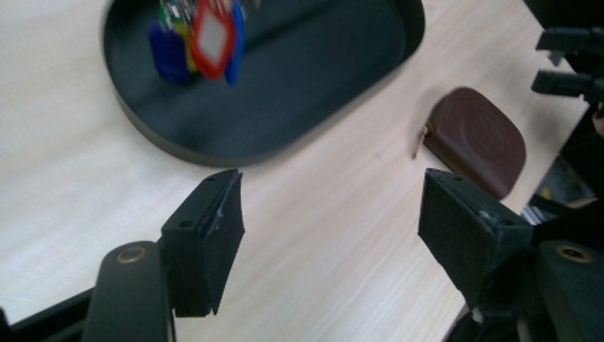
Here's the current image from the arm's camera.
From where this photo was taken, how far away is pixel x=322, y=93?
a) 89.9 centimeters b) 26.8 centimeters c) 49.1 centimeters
b

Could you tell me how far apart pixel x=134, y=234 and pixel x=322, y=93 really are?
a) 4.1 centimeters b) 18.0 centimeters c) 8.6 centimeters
b

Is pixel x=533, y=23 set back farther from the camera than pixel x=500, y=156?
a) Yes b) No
a

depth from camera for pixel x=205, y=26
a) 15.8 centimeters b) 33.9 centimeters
a

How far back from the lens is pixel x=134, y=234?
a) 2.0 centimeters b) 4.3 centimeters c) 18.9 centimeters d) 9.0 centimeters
c

